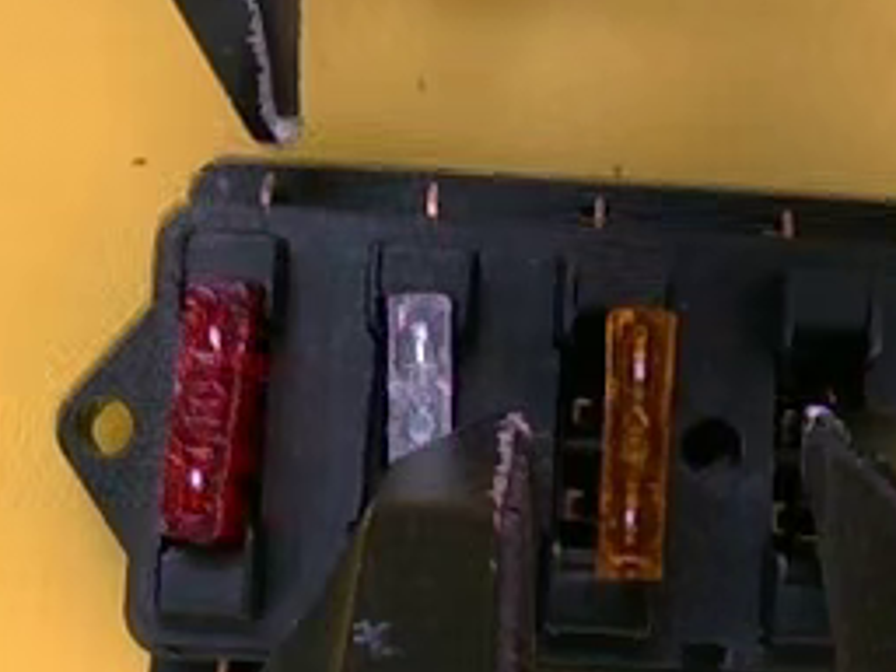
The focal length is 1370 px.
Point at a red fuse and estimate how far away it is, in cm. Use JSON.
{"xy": [211, 411], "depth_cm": 10.2}
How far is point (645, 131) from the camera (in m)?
0.137
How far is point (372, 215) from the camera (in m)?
0.109
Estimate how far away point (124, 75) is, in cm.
13.1
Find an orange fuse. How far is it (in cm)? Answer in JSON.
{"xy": [638, 435], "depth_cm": 10.6}
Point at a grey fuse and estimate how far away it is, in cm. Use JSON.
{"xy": [425, 376], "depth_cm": 10.6}
